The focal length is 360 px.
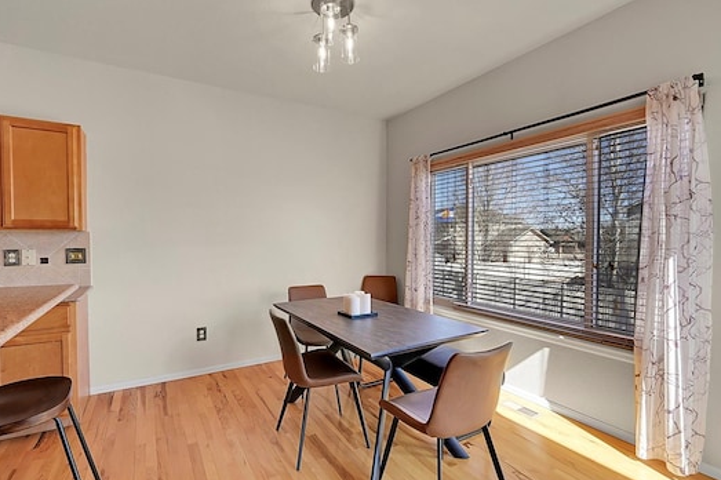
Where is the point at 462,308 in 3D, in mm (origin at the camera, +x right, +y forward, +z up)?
(947, 3406, -644)

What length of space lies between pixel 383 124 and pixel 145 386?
3628 millimetres

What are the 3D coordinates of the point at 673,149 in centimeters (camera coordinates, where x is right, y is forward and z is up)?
(166, 199, 48)

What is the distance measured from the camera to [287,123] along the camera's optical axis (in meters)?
3.69

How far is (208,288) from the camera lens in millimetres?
3303

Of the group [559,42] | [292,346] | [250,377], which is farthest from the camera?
[250,377]

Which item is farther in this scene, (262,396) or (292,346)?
(262,396)

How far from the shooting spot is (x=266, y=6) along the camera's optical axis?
219cm

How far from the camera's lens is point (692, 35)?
2028 mm

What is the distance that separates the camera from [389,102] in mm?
3786

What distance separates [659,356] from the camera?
1998 millimetres

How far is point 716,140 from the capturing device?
195 centimetres

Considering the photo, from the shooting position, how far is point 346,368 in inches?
86.9

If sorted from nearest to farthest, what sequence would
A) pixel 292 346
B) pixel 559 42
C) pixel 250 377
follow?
pixel 292 346, pixel 559 42, pixel 250 377

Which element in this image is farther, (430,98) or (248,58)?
(430,98)

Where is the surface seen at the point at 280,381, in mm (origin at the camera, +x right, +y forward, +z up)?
(-714, 3135, -1250)

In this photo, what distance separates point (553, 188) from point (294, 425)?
2.49m

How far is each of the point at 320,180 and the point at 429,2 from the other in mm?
2064

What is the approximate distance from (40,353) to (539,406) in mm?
3424

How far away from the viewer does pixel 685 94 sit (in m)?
1.98

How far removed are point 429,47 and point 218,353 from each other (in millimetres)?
3158

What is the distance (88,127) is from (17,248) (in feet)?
3.44
